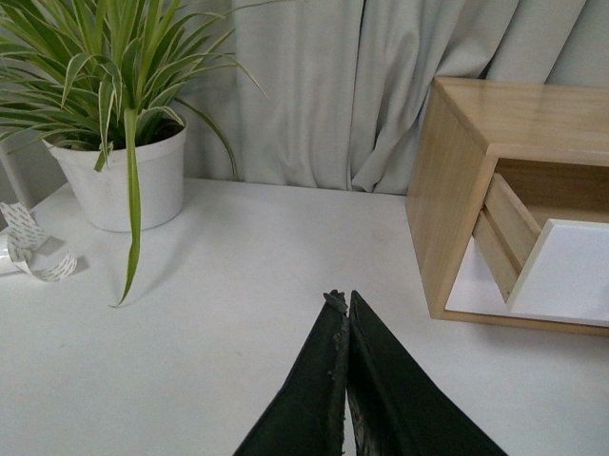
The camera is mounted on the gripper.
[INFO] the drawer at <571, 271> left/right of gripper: right
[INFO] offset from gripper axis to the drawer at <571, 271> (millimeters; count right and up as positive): (164, -77)
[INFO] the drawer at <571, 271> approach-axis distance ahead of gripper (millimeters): 121
